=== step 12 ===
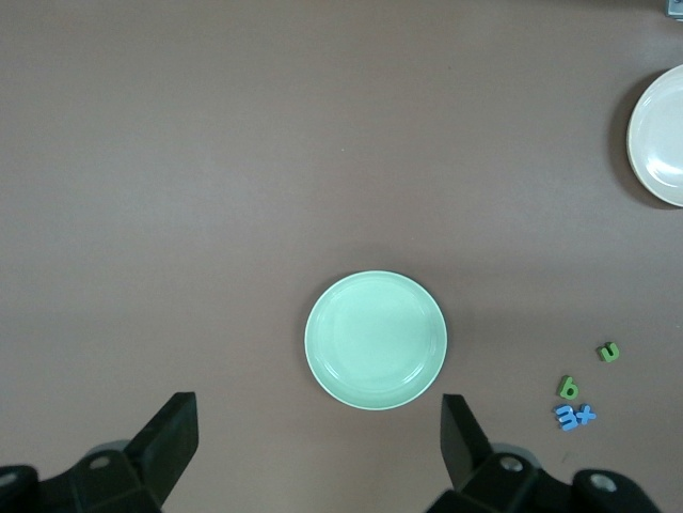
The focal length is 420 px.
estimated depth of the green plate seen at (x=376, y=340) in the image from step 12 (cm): 60.4
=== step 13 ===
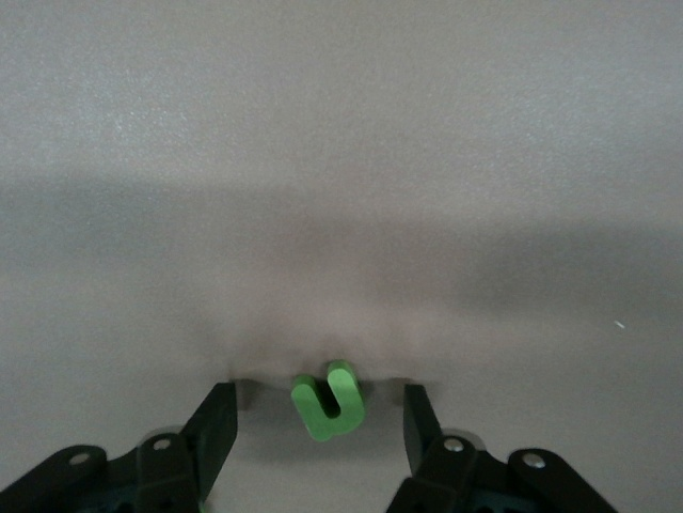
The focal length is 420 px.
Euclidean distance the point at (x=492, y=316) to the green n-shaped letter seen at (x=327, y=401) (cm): 6.8
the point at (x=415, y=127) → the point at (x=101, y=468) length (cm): 13.5
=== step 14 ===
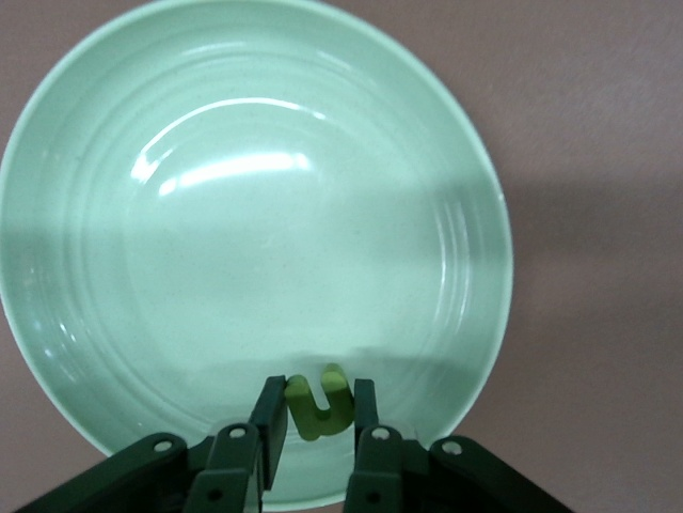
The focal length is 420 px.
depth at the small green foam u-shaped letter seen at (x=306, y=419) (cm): 14.8
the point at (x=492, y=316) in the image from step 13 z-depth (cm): 15.1
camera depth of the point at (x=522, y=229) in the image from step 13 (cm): 14.5
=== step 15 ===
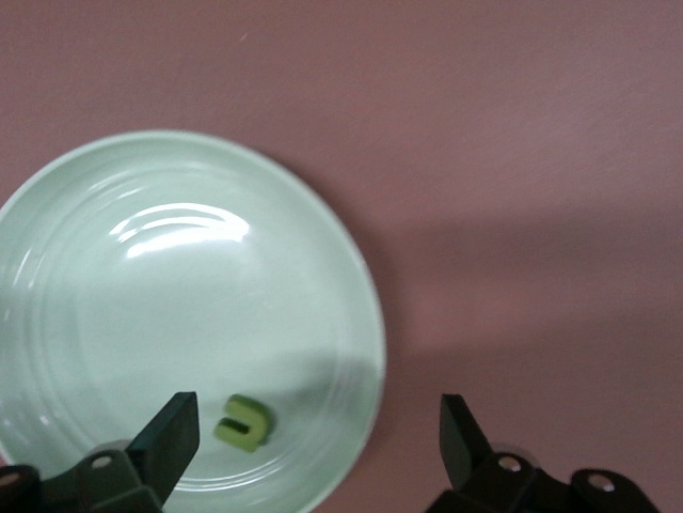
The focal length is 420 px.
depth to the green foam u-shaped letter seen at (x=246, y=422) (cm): 20.8
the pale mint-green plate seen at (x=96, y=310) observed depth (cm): 21.3
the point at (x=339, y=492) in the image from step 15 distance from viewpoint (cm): 22.1
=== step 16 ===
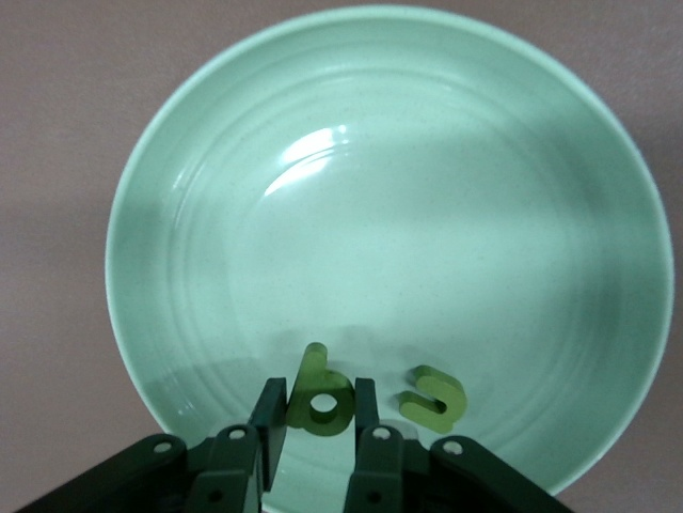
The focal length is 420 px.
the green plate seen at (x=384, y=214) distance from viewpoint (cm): 16.0
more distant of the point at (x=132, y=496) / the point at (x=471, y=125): point at (x=471, y=125)
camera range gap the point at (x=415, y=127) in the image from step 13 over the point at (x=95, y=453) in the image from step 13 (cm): 3.2
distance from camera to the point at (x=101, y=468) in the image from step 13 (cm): 10.4
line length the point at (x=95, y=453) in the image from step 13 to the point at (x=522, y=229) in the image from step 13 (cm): 14.7
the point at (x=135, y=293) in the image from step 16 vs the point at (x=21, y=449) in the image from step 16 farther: point at (x=21, y=449) in the image from step 16
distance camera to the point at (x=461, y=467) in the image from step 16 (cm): 10.1
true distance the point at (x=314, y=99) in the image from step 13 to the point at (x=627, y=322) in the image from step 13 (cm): 13.8
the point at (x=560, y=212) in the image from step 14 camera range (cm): 16.7
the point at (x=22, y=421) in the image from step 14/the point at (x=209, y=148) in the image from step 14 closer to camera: point at (x=209, y=148) in the image from step 14
